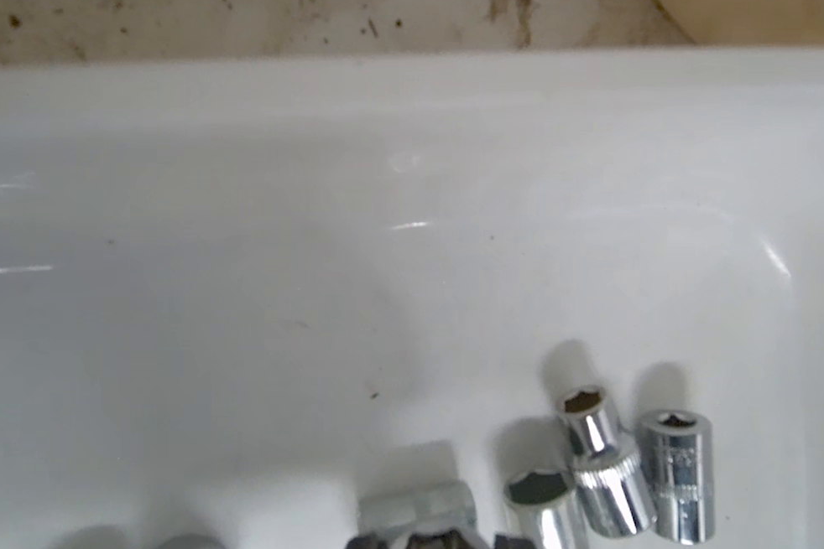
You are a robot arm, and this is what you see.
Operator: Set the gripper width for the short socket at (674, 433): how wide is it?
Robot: 15 mm
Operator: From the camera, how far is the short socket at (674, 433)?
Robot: 131 mm
